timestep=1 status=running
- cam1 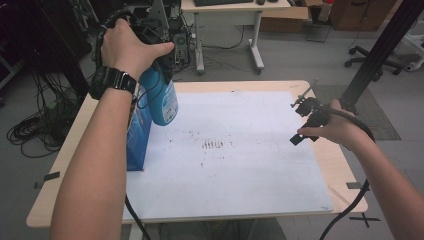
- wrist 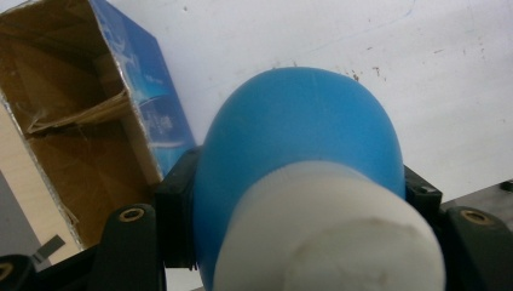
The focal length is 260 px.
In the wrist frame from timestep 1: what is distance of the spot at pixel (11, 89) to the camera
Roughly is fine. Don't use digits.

Twenty-three centimetres.

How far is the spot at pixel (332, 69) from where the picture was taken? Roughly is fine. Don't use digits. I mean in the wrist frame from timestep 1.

Thirty-nine centimetres.

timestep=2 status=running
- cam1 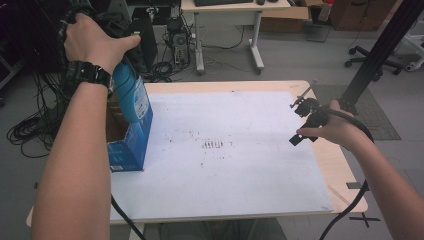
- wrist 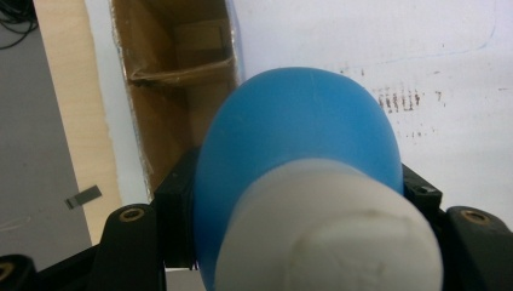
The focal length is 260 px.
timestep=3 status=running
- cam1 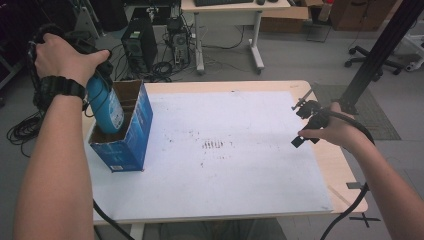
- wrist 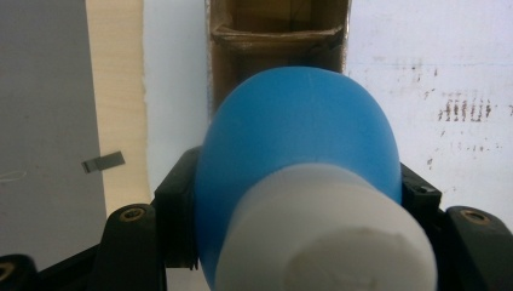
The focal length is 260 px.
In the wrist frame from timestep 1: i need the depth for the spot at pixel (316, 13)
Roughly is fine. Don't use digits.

Thirty-eight centimetres.

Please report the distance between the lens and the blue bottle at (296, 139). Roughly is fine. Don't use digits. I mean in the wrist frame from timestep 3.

Eight centimetres.

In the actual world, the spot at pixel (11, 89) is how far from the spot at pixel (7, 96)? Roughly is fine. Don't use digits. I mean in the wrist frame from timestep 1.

One centimetre.

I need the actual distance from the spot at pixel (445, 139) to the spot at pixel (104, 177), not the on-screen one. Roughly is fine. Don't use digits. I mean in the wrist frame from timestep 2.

Fifty-six centimetres.

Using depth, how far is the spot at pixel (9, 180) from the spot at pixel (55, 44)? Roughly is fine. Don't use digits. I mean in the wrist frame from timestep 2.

One hundred five centimetres.

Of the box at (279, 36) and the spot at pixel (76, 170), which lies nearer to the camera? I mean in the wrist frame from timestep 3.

The box at (279, 36).

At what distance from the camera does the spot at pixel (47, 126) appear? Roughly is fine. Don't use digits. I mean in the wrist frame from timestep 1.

Twenty-four centimetres.

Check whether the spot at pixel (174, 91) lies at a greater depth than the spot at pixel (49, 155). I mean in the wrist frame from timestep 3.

Nope.

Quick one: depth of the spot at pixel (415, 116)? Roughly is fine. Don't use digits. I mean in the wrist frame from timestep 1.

Forty-one centimetres.

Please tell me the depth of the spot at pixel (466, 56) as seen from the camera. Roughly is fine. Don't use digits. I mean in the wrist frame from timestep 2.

Thirty-nine centimetres.

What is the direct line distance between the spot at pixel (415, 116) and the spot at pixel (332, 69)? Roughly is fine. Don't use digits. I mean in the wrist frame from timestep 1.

Fifteen centimetres.

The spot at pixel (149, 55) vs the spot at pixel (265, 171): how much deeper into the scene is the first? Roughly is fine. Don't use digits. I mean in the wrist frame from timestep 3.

Twenty-nine centimetres.

